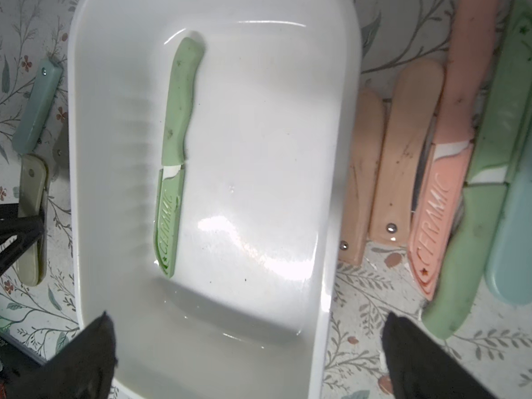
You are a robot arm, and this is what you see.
Q1. Where is the green ceramic fruit knife located at 189,54 vertically relative to where my hand is pointing, in the wrist camera image (millimetres)?
A1. To line the gripper up with the green ceramic fruit knife located at 189,54 in its own frame, it must move 56 mm up.

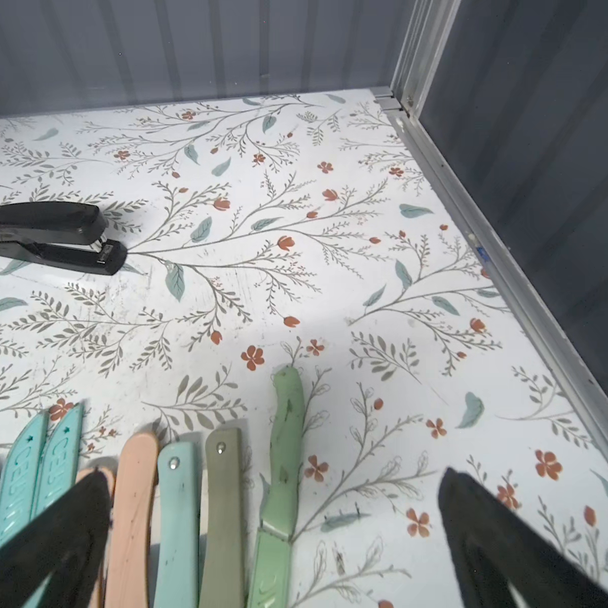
Q2. Where is the green ceramic fruit knife located at 271,573 vertically relative to where my hand is pointing, in the wrist camera image (millimetres)?
A2. To line the gripper up with the green ceramic fruit knife located at 271,573 in its own frame, it must move 115 mm down.

